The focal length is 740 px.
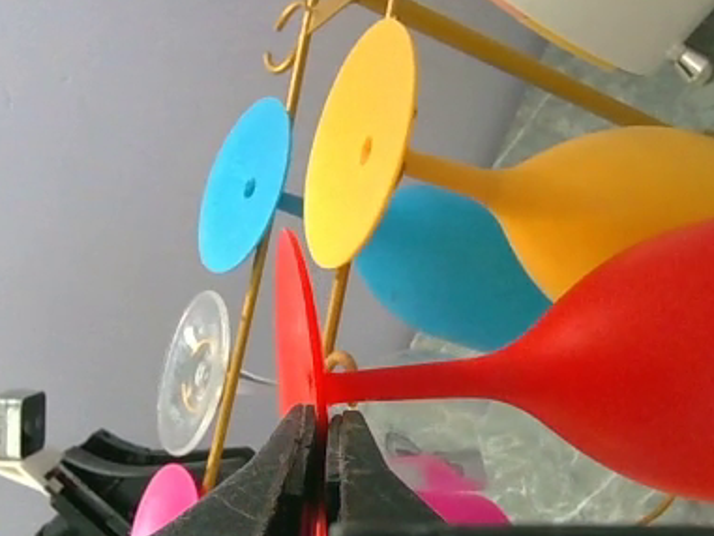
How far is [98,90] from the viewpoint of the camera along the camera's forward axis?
2.175 feet

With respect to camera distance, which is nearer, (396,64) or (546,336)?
(546,336)

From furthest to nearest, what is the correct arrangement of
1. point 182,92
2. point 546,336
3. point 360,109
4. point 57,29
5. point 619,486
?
point 182,92 → point 57,29 → point 619,486 → point 360,109 → point 546,336

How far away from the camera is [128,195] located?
2.311 feet

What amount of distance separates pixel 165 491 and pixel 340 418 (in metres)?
0.194

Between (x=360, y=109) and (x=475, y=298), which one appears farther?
(x=475, y=298)

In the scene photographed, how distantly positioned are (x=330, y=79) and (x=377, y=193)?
0.545m

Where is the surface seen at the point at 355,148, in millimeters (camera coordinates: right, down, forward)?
(-1, -36, 227)

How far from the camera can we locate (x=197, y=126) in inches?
27.61

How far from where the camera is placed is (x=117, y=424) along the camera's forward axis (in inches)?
30.84

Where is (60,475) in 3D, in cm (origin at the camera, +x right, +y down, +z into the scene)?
(-19.3, 13.5, 46.9)

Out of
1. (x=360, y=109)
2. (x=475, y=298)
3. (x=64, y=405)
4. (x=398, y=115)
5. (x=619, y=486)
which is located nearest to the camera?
(x=398, y=115)

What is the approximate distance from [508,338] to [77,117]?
479 millimetres

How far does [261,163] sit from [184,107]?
1.375 feet

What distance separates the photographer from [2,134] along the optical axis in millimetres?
649

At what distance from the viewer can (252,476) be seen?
0.328ft

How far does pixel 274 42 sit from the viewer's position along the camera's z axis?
0.697 meters

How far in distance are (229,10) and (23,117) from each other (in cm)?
20.3

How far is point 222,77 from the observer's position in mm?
693

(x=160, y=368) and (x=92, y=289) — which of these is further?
(x=160, y=368)

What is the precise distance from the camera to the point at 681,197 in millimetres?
240

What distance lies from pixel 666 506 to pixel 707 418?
35.7cm

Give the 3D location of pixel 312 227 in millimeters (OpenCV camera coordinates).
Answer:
(-15, -13, 243)
